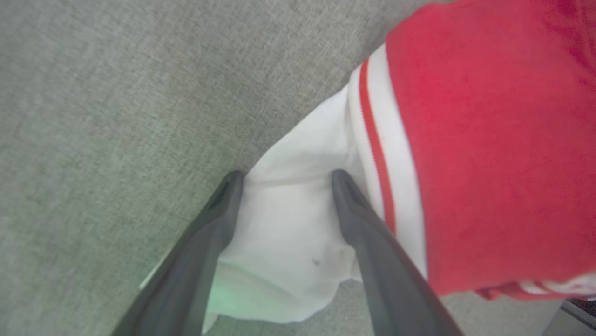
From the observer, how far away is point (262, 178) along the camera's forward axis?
0.093 metres

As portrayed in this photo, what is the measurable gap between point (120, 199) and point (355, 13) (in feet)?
0.366

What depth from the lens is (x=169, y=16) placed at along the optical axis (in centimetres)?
7.6

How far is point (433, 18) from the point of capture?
3.11 inches

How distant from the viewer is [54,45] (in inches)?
2.93

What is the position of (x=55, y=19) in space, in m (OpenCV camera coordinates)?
(-0.084, -0.050, 0.073)

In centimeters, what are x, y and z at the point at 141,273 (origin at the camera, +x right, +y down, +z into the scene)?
(-6.2, 4.5, 9.0)

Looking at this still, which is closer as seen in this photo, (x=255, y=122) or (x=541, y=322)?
(x=255, y=122)

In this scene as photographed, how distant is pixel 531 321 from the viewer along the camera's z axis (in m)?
0.144

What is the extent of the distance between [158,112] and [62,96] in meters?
0.035

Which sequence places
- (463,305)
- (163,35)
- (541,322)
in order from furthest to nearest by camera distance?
(541,322), (463,305), (163,35)

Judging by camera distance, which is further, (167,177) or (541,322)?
(541,322)

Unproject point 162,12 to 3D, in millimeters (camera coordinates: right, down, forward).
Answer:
(-46, -51, 76)

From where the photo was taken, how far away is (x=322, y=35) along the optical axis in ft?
0.270

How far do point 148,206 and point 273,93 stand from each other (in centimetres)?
6.4

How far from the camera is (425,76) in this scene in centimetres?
7.9

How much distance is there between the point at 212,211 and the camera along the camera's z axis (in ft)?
0.253

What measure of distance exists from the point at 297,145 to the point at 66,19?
0.302ft

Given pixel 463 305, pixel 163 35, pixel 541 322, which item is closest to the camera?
pixel 163 35

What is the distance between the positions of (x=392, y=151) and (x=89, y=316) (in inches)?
5.56

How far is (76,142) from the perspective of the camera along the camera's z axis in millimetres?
80

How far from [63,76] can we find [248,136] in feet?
0.224
